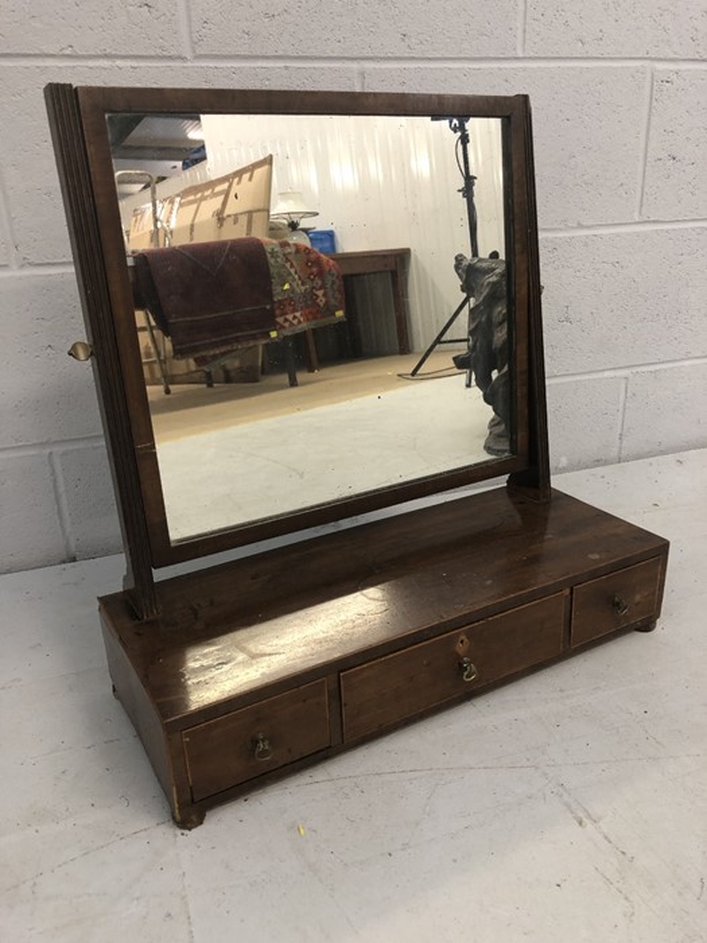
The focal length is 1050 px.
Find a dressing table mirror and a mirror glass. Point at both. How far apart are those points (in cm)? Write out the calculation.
Dressing table mirror: at (321, 419), depth ≈ 100.4 cm
Mirror glass: at (314, 303), depth ≈ 97.3 cm
Difference in the image plane ≈ 10.6 cm
Depth difference = 100.4 − 97.3 = 3.1 cm
Straight-line distance = √(difference in the image plane² + depth difference²) = √(10.6² + 3.1²) = 11.0 cm
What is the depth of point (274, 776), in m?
0.864
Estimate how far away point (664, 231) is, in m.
1.387
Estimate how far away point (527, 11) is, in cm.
122.2
